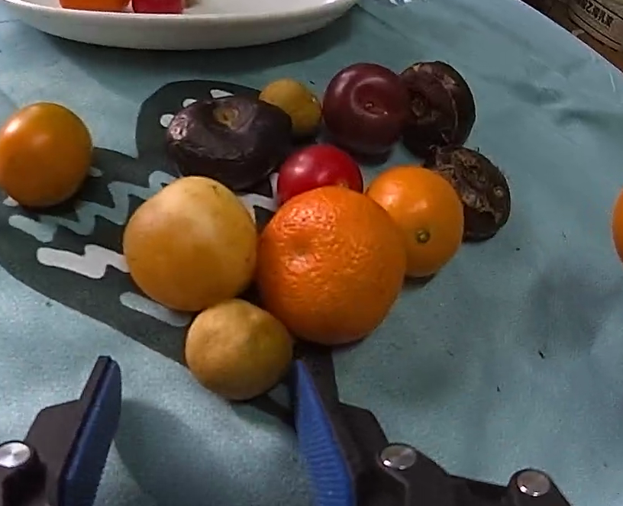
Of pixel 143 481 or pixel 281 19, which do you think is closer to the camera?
pixel 143 481

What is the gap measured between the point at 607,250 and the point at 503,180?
0.247 feet

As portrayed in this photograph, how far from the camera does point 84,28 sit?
184 mm

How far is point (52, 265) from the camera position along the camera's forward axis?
0.453 feet

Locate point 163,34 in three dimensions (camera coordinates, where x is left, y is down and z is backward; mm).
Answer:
(65, -102, -194)

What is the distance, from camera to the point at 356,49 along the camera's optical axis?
268 mm

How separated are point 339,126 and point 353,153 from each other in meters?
0.02

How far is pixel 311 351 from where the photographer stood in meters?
0.14

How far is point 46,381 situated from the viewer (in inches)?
4.54

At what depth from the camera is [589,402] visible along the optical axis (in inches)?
5.97

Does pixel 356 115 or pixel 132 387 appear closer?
pixel 132 387

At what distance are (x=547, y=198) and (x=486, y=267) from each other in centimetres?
7.0

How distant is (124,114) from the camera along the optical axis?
0.19 metres

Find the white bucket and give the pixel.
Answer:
(609, 0)

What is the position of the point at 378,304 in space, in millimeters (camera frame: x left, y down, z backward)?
(-19, 14, -129)

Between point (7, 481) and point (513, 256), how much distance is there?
0.626 ft

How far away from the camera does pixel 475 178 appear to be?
185mm

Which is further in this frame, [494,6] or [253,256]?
[494,6]
